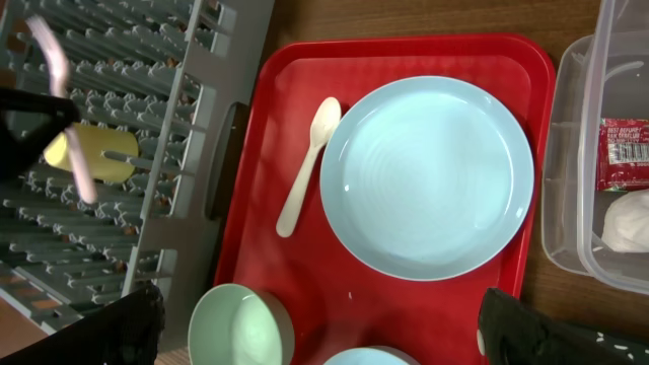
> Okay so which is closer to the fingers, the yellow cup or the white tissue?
the white tissue
